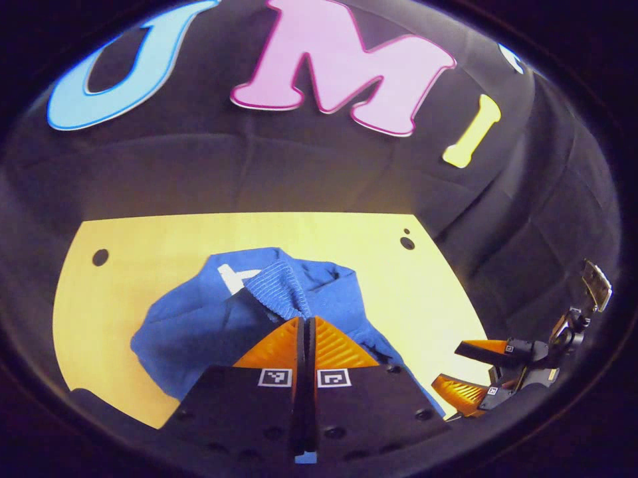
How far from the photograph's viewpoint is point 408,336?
374 mm

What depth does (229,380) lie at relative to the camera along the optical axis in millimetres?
59

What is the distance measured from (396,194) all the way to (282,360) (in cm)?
55.4

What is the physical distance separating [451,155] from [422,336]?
18.86 inches

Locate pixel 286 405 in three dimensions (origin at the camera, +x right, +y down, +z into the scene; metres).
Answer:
(-0.009, 0.061, 0.047)

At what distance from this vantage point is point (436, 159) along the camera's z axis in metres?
0.415

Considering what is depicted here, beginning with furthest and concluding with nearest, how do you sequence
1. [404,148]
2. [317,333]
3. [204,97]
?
[404,148], [204,97], [317,333]

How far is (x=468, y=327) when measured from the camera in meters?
0.404

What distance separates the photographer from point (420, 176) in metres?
0.474

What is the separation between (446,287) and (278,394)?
581 mm

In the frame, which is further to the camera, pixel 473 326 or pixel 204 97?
pixel 473 326

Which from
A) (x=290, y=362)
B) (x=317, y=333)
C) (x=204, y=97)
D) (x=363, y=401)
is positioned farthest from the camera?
(x=204, y=97)

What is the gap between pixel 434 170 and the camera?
0.448 metres

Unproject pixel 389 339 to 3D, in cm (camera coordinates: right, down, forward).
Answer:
(14.5, 22.5, 36.4)

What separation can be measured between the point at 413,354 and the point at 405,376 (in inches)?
15.01

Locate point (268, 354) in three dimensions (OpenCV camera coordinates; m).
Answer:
(-0.024, 0.066, 0.091)

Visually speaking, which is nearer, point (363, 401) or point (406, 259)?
point (363, 401)

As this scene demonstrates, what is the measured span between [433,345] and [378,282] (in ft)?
0.713

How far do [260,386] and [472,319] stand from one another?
1.966 ft

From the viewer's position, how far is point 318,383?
61mm

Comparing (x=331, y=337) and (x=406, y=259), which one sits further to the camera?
(x=406, y=259)

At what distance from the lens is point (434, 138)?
14.37 inches

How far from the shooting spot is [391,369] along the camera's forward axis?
0.070 m
